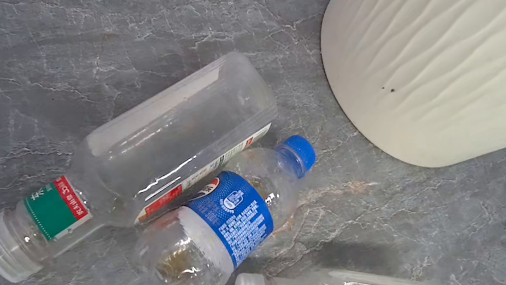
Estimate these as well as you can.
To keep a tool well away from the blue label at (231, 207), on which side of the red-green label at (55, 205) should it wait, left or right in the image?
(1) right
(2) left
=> (2)
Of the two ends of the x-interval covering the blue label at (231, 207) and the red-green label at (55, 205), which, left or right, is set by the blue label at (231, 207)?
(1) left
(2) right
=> (2)
